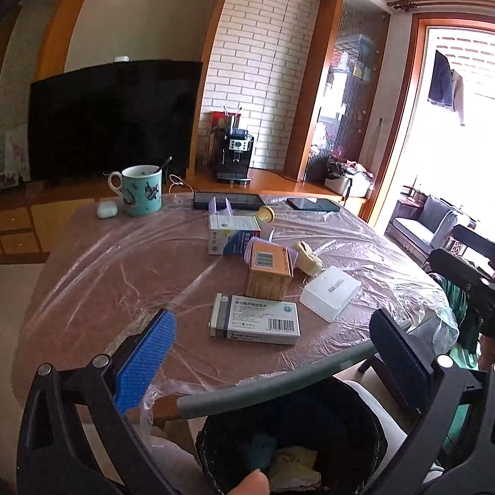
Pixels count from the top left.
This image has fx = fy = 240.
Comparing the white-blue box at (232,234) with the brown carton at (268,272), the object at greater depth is the white-blue box.
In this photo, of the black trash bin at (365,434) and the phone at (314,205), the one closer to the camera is the black trash bin.
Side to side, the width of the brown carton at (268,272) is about 46 mm.
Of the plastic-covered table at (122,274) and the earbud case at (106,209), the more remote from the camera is the earbud case.
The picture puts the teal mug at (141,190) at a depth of 375 mm.
